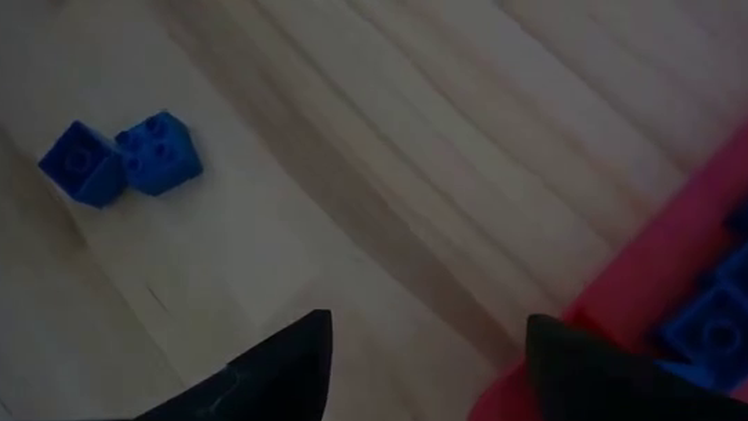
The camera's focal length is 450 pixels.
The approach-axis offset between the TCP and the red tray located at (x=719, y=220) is 10 centimetres.
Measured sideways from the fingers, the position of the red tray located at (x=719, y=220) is 14 centimetres to the right.
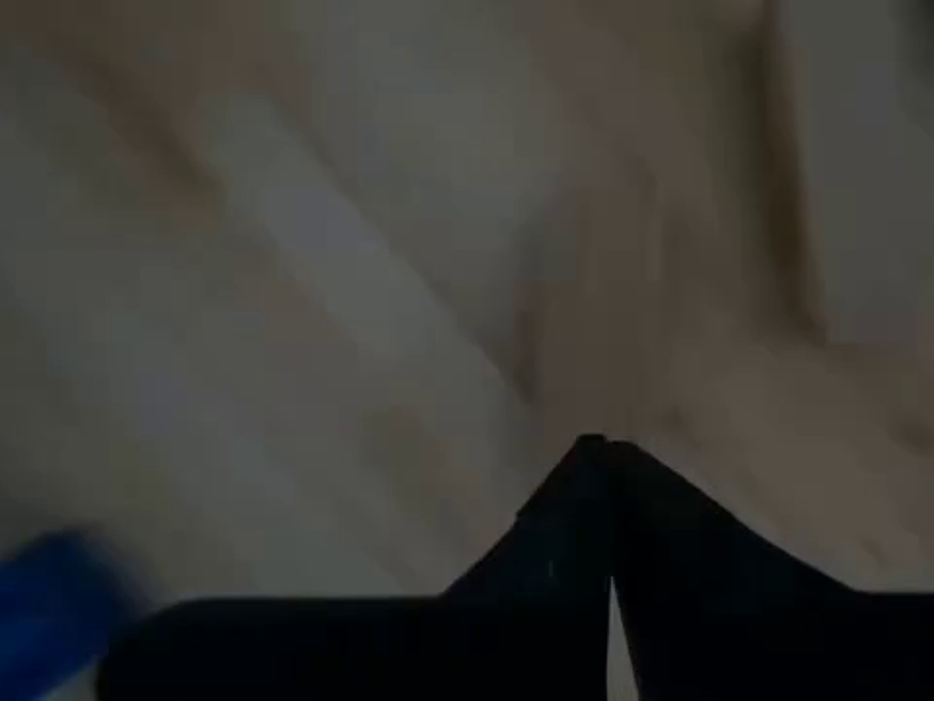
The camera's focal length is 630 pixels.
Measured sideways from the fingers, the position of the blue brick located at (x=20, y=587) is 14 centimetres to the left.
